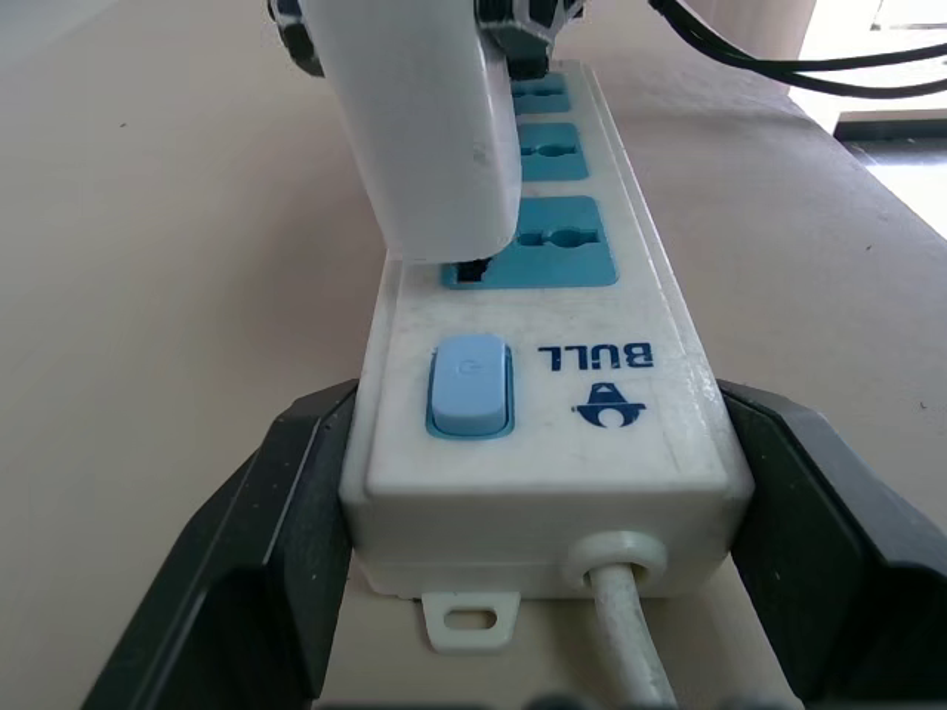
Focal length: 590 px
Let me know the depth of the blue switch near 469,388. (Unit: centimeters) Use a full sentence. The blue switch near 469,388 is at a depth of 8.7 centimeters.
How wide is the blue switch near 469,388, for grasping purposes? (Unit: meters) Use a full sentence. The estimated width of the blue switch near 469,388 is 0.012 meters.
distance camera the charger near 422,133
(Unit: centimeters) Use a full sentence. Measured from the camera, the charger near 422,133 is 8.2 centimeters away.
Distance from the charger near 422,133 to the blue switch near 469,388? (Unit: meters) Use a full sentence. The actual distance between the blue switch near 469,388 and the charger near 422,133 is close to 0.037 meters.
